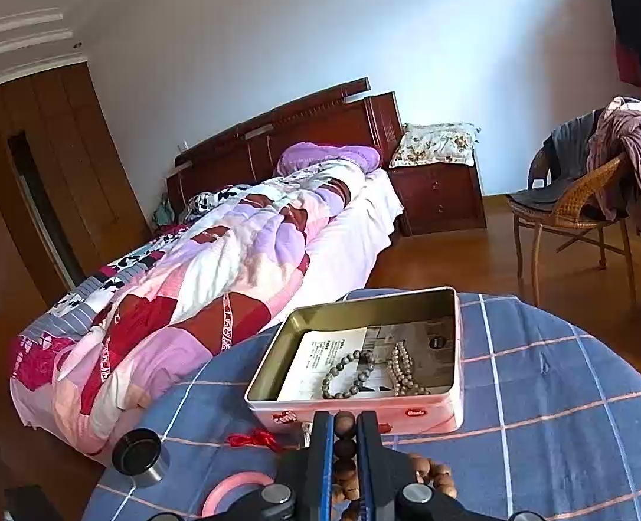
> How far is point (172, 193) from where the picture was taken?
9.9 feet
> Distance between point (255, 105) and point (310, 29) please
2.4 feet
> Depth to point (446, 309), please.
1.2 feet
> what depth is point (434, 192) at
6.8 feet
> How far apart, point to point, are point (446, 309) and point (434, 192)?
6.0 feet
